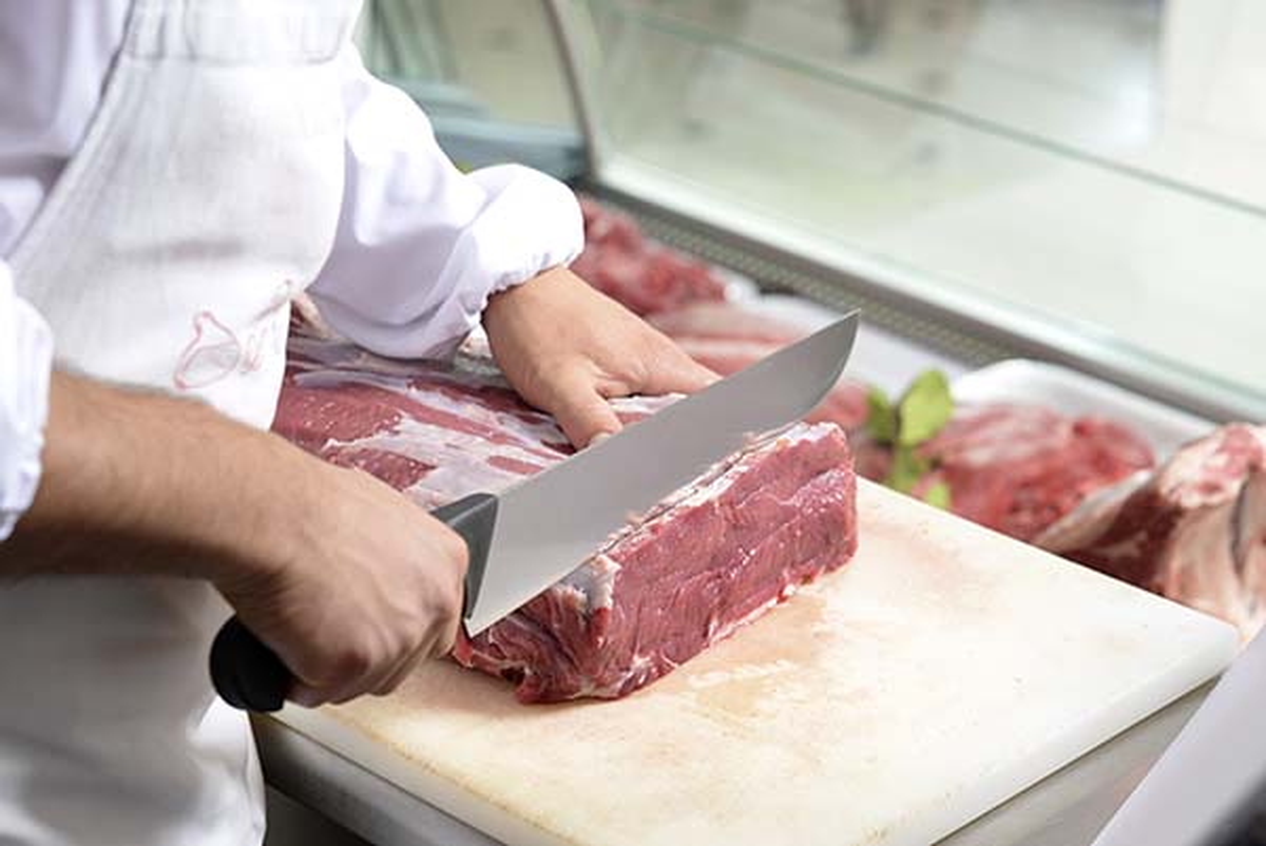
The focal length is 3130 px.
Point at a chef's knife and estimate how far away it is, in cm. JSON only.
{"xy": [585, 496], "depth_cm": 161.4}
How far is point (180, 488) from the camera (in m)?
1.34
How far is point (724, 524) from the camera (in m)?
1.72
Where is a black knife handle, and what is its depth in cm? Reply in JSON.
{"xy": [271, 674], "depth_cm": 142.0}
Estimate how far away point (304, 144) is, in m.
1.48
